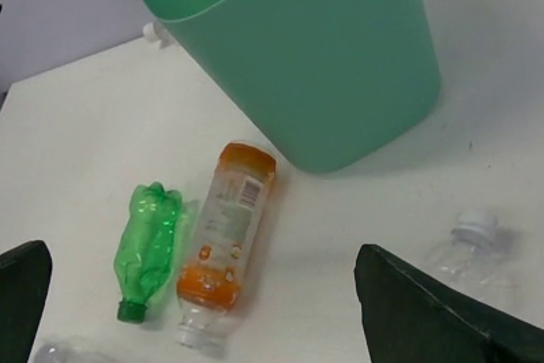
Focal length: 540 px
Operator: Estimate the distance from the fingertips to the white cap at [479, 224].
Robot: I'd put it at 34.6 centimeters.
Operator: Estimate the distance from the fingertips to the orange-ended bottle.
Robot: I'd put it at 37.1 centimeters.
